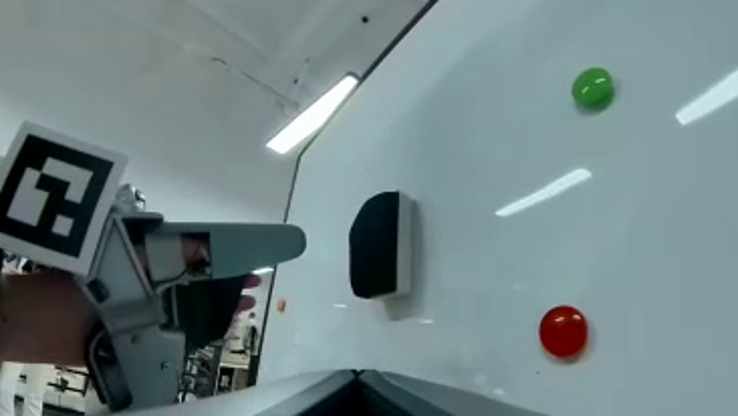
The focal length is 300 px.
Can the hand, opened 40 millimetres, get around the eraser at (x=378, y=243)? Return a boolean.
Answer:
false
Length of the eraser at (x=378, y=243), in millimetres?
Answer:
111
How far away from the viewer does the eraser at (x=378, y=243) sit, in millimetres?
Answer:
305
